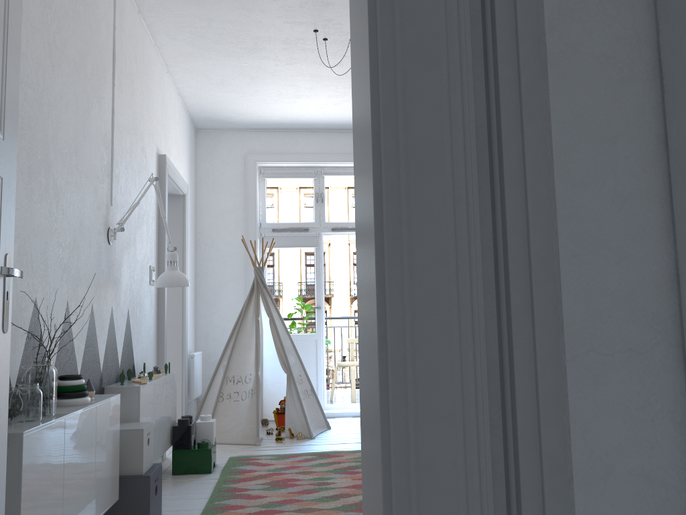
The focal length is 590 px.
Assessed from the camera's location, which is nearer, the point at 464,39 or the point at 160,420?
the point at 464,39

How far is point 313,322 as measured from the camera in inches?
239

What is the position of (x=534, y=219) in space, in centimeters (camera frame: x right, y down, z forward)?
(22, -5, 68)

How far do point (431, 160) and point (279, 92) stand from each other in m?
4.74

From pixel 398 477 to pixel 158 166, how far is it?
4030 millimetres

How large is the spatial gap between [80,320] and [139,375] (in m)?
0.78

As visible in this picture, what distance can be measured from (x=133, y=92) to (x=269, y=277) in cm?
277

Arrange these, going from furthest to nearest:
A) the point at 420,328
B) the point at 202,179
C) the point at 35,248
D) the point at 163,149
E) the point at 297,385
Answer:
the point at 202,179, the point at 297,385, the point at 163,149, the point at 35,248, the point at 420,328

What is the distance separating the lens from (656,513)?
640 mm

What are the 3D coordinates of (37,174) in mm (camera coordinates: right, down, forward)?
(-1146, -331, 2230)

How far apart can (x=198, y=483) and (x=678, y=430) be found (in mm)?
3291

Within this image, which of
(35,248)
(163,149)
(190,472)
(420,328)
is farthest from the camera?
(163,149)

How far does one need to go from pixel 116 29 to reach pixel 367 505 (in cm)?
321

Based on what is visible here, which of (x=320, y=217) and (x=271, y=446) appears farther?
(x=320, y=217)

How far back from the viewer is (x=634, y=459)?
2.11 ft

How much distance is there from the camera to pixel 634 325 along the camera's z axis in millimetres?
661

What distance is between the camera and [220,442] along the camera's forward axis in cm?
466

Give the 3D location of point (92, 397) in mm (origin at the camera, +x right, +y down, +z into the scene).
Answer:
(-1031, 555, 2447)

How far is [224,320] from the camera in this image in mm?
5866

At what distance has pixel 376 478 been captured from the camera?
69cm

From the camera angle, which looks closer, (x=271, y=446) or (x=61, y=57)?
(x=61, y=57)

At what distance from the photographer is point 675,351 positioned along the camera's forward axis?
2.17 feet

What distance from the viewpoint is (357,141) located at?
0.84 m
